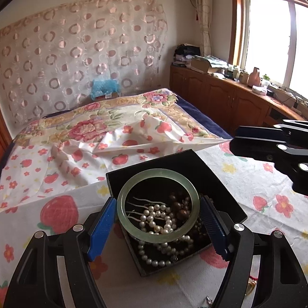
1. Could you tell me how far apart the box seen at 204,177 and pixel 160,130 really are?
About 52.4 centimeters
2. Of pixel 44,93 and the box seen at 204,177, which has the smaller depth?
The box seen at 204,177
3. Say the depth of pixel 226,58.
About 140.7 centimeters
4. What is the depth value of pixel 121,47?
About 145.4 centimeters
